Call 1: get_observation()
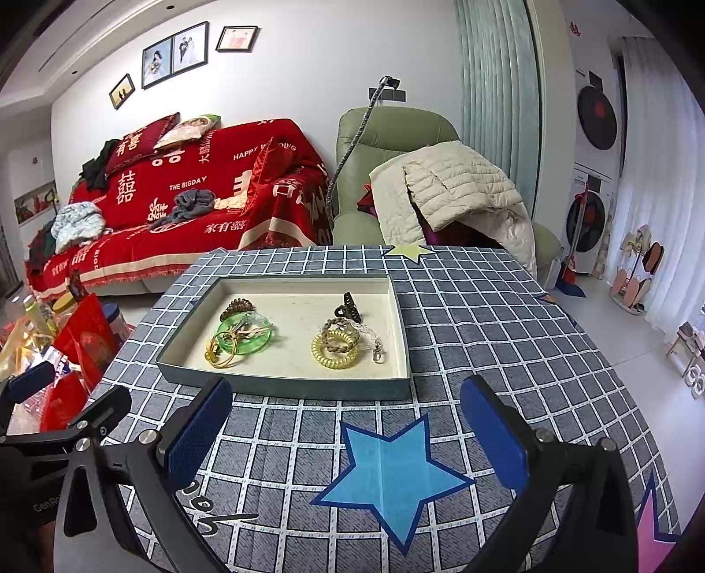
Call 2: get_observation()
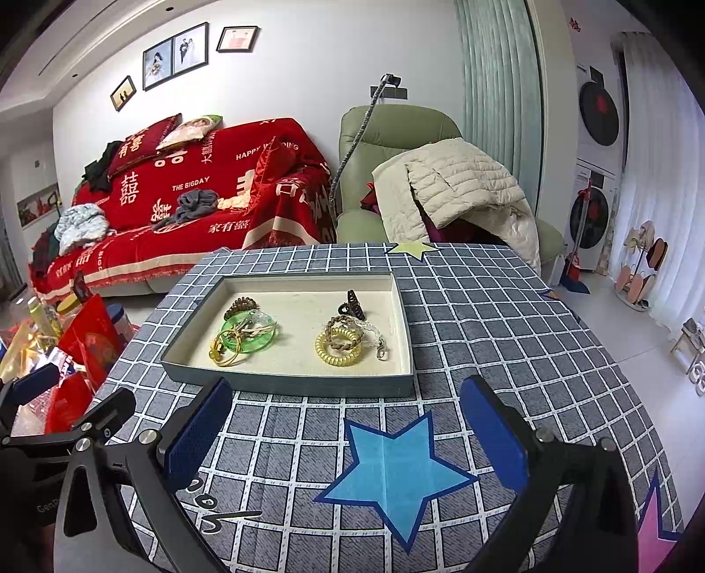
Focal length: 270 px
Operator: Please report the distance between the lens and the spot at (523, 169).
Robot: About 103.8 cm from the camera.
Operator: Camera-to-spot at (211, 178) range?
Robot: Its depth is about 149.8 cm.
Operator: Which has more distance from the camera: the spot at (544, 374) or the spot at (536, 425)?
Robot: the spot at (544, 374)
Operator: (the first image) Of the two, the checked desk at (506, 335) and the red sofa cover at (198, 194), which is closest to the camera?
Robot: I'd say the checked desk.
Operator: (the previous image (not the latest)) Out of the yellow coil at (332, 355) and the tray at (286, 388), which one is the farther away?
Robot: It would be the yellow coil.
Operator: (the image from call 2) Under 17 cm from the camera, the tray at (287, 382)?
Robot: no
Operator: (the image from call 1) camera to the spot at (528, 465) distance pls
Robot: The spot at (528, 465) sits about 5.3 cm away.
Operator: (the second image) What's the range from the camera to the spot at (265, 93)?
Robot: Looks like 145.5 cm.
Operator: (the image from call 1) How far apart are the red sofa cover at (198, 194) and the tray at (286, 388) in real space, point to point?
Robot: About 154.4 cm, straight-line.
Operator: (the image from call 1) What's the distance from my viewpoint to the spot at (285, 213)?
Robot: 102.4 cm or so.
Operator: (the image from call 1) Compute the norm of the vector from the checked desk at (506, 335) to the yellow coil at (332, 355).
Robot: Roughly 25.0 cm.
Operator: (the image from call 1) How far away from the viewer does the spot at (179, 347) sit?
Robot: Roughly 31.4 cm.
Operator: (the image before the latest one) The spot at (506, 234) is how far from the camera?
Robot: The camera is 76.7 cm from the spot at (506, 234).
